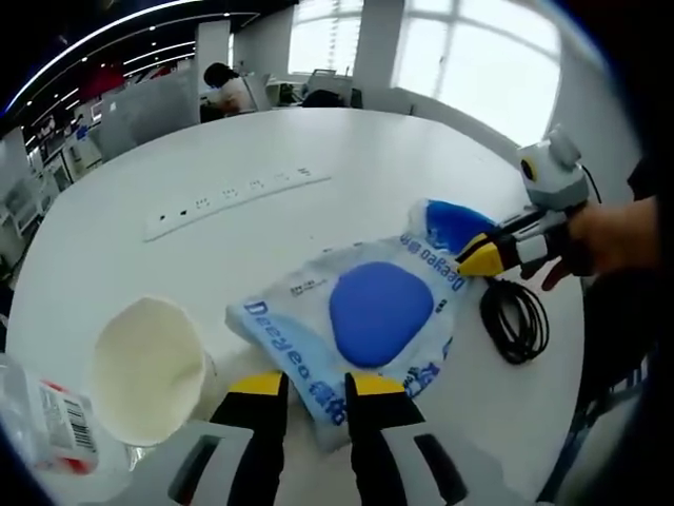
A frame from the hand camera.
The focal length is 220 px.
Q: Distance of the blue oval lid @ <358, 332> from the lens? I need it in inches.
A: 6.4 in from the camera.
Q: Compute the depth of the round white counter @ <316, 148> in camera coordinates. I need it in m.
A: About 0.410 m.
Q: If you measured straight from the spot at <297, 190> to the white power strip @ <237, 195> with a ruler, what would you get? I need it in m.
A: It comes to 0.086 m.
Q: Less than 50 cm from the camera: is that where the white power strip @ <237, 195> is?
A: yep
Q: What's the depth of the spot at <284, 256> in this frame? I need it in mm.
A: Its depth is about 223 mm.
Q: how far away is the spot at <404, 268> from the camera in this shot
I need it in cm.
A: Roughly 21.4 cm from the viewpoint.
